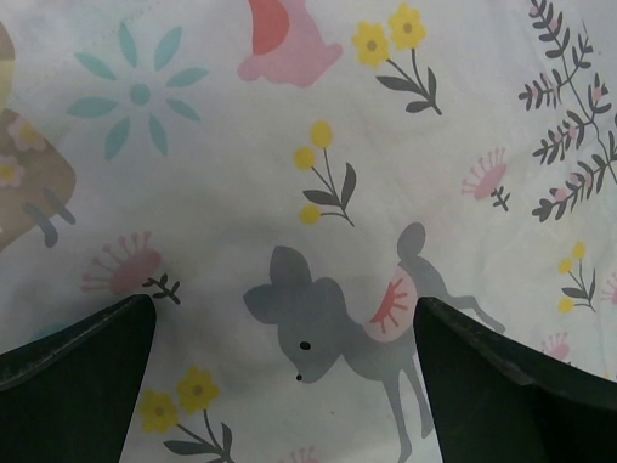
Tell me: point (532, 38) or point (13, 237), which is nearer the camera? point (13, 237)
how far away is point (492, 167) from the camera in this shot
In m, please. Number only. 0.192
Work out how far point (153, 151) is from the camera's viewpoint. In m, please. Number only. 0.140
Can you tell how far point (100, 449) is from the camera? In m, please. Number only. 0.108
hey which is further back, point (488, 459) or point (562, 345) point (562, 345)
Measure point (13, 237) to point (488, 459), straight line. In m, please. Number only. 0.130
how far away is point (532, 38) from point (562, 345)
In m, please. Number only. 0.137
